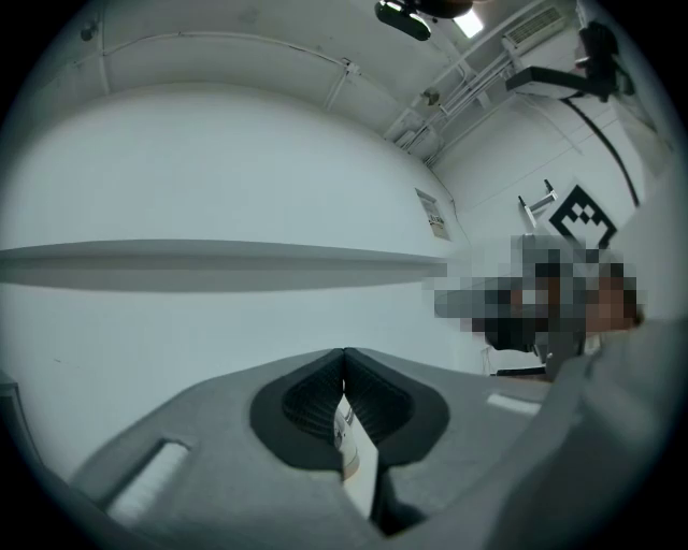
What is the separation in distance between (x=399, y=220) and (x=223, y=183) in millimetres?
975

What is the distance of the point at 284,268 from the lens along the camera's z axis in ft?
2.225

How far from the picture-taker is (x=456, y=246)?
4.771ft

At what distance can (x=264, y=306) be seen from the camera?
591 millimetres

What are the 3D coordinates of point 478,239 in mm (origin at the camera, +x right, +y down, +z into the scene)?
(1594, -413, 1592)

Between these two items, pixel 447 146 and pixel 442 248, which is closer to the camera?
pixel 442 248

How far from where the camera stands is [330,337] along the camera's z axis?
68.4 centimetres

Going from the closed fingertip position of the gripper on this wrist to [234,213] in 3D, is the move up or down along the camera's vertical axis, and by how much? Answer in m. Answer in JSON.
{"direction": "up", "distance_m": 0.266}

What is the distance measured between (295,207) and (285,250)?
7.22 inches

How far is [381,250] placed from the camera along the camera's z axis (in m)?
0.806

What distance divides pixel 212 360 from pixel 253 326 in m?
0.196

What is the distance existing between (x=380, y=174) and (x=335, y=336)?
45.37 inches

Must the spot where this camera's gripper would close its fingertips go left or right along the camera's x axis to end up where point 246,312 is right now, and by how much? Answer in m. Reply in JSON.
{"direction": "left", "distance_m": 0.378}

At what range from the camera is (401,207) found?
42.66 inches

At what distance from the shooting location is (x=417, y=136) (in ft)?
5.142

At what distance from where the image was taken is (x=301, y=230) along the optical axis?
0.607m

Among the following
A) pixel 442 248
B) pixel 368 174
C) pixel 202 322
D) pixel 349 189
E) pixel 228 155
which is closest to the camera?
pixel 202 322

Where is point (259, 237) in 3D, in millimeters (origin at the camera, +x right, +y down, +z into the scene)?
(-293, -123, 513)

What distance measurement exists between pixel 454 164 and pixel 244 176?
2.514 m

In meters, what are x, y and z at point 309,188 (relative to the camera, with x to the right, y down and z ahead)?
(-0.168, -0.399, 0.699)

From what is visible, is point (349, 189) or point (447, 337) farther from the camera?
point (447, 337)

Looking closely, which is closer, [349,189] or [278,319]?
[278,319]

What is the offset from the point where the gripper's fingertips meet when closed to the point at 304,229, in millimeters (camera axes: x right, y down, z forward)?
(-166, -228, 505)

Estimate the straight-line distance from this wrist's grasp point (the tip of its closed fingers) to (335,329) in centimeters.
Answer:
63.4

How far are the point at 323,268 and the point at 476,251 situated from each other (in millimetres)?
1883

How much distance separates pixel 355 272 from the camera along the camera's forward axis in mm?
864

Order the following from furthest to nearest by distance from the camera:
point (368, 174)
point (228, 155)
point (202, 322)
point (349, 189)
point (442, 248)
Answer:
point (442, 248) > point (368, 174) > point (349, 189) > point (228, 155) > point (202, 322)
